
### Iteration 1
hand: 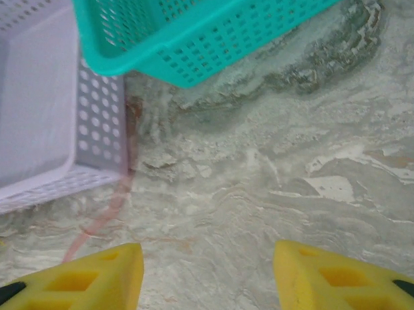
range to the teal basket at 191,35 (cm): 16.8
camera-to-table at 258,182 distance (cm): 22.7
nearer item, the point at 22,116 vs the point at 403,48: point at 403,48
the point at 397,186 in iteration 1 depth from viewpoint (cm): 18.8
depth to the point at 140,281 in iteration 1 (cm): 9.2

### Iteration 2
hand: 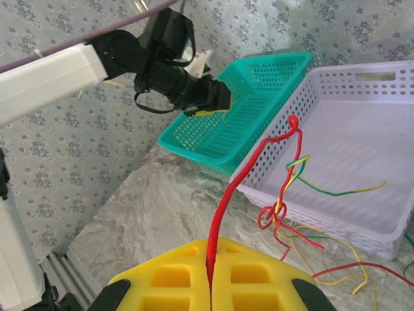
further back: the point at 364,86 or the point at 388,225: point at 364,86
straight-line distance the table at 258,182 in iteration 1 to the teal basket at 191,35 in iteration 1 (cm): 12.9
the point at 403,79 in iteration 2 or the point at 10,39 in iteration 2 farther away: point at 10,39 in iteration 2
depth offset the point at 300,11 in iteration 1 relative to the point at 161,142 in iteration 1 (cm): -5.7
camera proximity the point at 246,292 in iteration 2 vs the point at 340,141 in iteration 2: point at 246,292 in iteration 2
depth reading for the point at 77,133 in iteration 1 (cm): 21.2
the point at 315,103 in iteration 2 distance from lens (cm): 58.4
